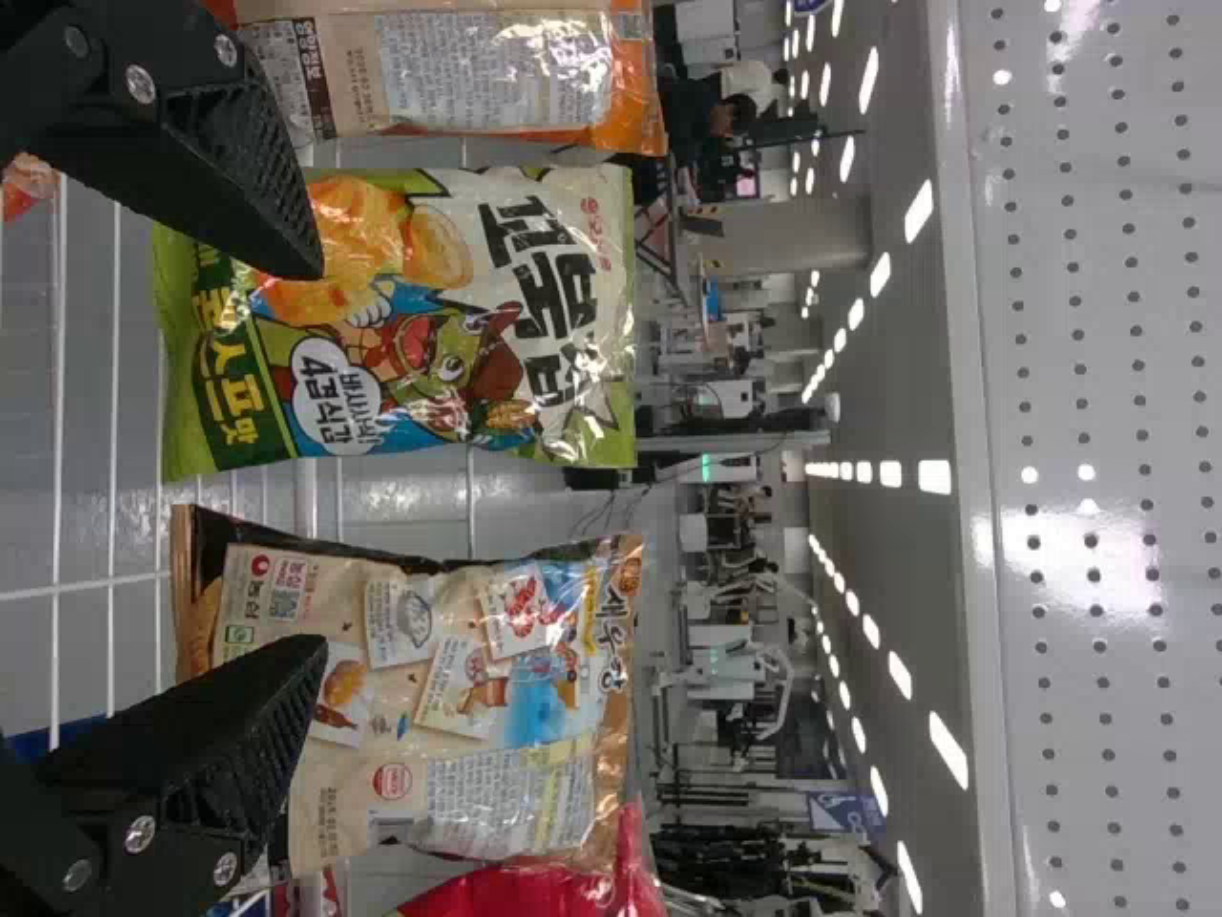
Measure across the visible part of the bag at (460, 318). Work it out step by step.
Actual size ≈ 21.4 cm
Edge pixels: (166, 329), (629, 313)
Apparent size = √((629 - 166)² + (329 - 313)²) = 463 px
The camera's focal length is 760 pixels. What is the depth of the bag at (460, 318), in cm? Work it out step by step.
Depth = focal length · actual size / apparent size = 760 · 21.4 / 463 = 35.1 cm
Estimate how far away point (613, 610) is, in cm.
35.6
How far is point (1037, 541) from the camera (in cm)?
34.9
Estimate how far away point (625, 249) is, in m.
0.400
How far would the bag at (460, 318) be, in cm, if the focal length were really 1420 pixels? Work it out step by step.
Depth = focal length · actual size / apparent size = 1420 · 21.4 / 463 = 65.6 cm
